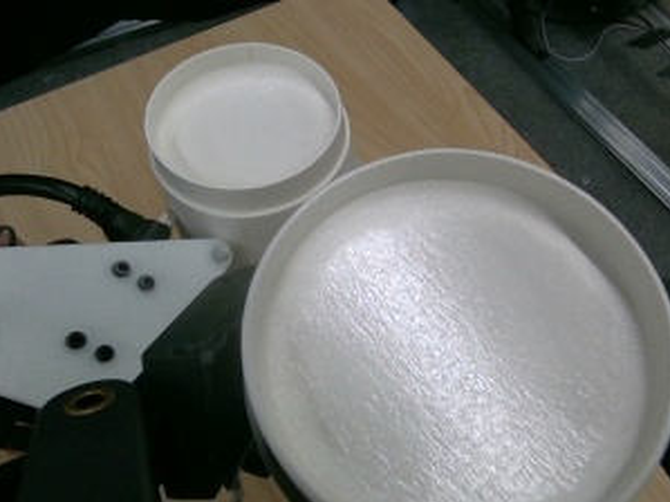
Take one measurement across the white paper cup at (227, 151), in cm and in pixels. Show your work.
Real span ~ 6.7 cm
Edges: (170, 206), (318, 66)
Span in the image = sqrt((318 - 170)**2 + (206 - 66)**2) = 204 px
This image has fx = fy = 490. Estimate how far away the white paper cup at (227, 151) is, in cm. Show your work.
Depth = focal length * real span / span in the image = 490 * 6.7 / 204 = 16.1 cm
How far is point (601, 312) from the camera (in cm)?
7.9
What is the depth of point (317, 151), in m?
0.151
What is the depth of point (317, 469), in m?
0.068
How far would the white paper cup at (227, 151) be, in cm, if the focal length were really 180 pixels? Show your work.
Depth = focal length * real span / span in the image = 180 * 6.7 / 204 = 5.9 cm
